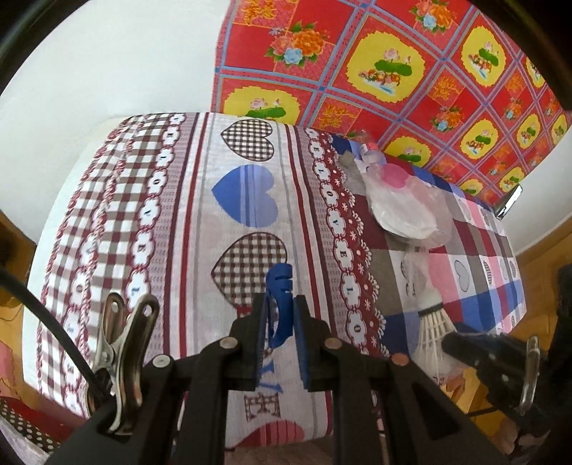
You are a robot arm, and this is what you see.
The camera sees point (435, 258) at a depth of 268 mm.
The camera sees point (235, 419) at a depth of 132 mm.
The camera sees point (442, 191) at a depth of 363 mm.
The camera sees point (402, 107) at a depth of 261 mm.
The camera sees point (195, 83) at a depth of 230 mm.
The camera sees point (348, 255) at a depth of 228 mm.
